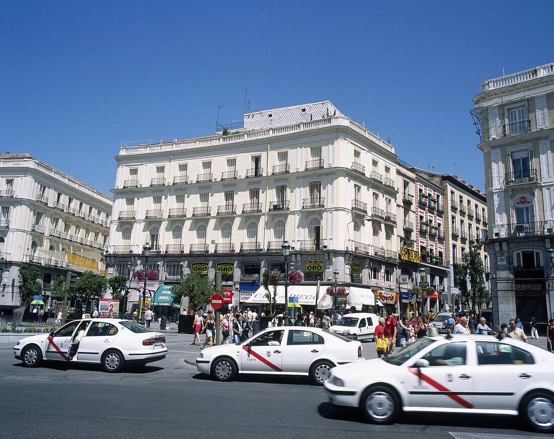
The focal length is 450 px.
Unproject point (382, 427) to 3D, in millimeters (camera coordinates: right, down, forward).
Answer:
(1694, 3343, 7211)

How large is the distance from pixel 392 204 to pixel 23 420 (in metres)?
42.7

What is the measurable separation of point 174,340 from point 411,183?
34.6 meters

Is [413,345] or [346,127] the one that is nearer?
[413,345]

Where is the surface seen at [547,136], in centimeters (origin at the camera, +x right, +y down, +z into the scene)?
(1951, -598, 3244)

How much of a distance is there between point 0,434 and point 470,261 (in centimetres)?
4856

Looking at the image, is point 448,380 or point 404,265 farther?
point 404,265

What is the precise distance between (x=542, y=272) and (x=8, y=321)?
35551 mm

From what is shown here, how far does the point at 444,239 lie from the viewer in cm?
5484

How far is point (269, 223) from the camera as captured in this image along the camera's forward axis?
1650 inches

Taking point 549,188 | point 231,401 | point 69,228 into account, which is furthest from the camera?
point 69,228

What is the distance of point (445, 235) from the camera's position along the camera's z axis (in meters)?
55.2

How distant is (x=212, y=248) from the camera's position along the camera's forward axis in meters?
43.7

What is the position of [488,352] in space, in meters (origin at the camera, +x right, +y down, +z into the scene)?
(3.51, 2.21, 7.44)

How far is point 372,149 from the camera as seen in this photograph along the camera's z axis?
4444 cm

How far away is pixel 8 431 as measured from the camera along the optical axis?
6387 mm

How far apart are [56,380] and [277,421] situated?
258 inches

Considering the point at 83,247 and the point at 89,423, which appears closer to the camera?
the point at 89,423

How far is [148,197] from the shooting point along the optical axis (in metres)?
47.9

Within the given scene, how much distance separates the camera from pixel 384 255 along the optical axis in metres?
43.3

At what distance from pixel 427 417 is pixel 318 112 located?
41687mm

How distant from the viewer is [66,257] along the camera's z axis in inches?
2169

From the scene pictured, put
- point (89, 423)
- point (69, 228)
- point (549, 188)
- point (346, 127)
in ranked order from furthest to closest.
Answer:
point (69, 228) → point (346, 127) → point (549, 188) → point (89, 423)
